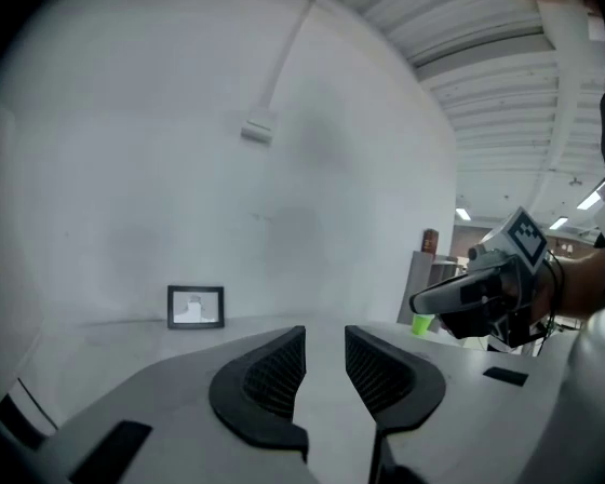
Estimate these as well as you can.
What depth does the camera see the small box at pixel (258, 131) at? Say it as you would aloud. Answer: forty centimetres
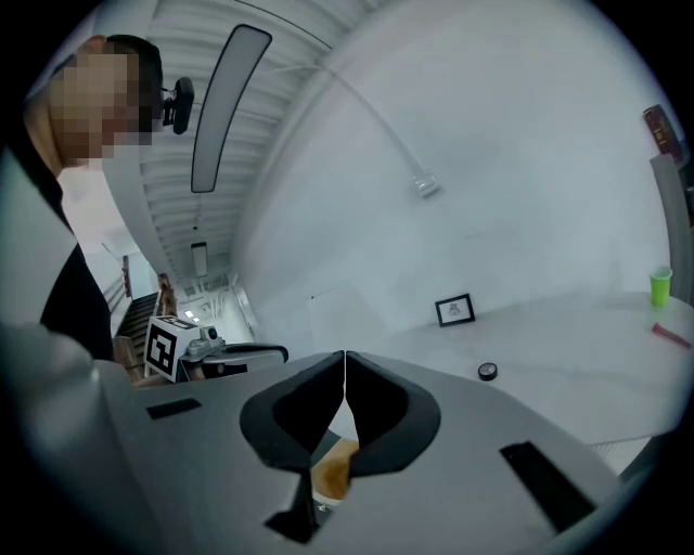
What depth does the camera see the spot at (493, 247) at? Say it as you would aloud. Answer: forty-eight centimetres
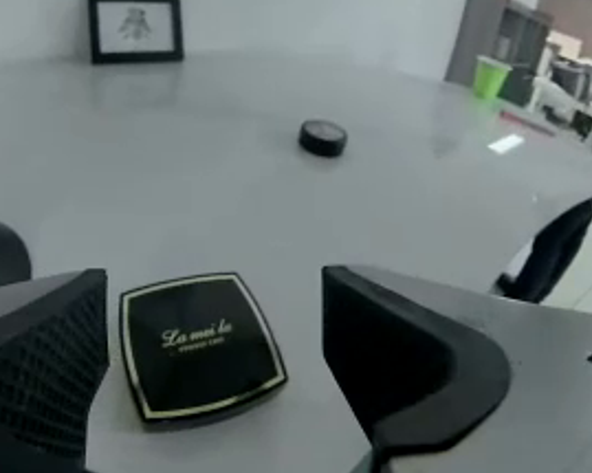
What depth does the camera see the white tabletop at pixel (227, 168) at? Say it as you would aloud. Answer: twenty-eight centimetres
